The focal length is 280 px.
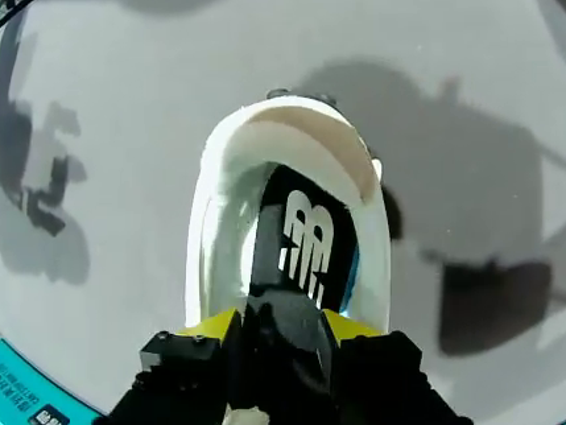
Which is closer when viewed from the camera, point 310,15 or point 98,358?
point 310,15

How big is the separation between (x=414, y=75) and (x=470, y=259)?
137mm

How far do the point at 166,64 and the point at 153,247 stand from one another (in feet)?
0.48

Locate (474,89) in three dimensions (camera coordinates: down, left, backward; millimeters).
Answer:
(-90, -139, -154)

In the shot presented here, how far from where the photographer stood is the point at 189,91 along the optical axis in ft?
0.61

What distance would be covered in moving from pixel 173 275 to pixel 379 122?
0.19 m

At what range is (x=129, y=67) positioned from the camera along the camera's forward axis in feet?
0.63

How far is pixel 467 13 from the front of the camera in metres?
0.14

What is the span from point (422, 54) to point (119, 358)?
1.265 feet

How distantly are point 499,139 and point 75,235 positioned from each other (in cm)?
37.4

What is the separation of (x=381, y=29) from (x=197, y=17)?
14.4 cm

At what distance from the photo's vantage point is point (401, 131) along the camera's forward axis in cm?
16.8

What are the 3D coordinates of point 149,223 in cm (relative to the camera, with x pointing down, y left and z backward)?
(0.9, 10.4, -20.2)

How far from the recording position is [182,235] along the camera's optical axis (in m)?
0.20

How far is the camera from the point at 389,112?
0.549 ft

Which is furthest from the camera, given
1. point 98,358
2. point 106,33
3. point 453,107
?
point 98,358

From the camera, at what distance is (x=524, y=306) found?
0.16 meters

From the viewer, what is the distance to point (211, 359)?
0.230 feet

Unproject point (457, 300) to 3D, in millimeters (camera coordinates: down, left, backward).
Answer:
(67, -131, -174)

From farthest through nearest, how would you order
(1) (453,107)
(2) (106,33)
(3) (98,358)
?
(3) (98,358), (2) (106,33), (1) (453,107)

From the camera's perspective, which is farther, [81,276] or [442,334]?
[81,276]

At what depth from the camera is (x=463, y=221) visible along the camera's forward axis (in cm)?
16.7

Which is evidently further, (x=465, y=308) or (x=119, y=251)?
(x=119, y=251)
